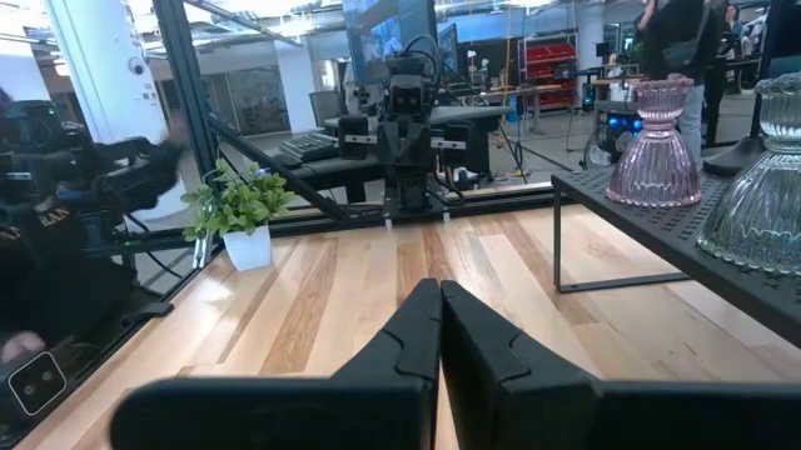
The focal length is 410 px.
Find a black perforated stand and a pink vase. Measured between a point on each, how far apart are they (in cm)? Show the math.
Black perforated stand: at (764, 293), depth ≈ 18.6 cm
Pink vase: at (655, 175), depth ≈ 31.1 cm
Gap across the image ≈ 7.5 cm
Depth gap = 31.1 - 18.6 = 12.5 cm
Distance = √(gap across the image² + depth gap²) = √(7.5² + 12.5²) = 14.6 cm
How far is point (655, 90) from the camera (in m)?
0.30
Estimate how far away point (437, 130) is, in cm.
60.7
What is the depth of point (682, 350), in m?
0.35
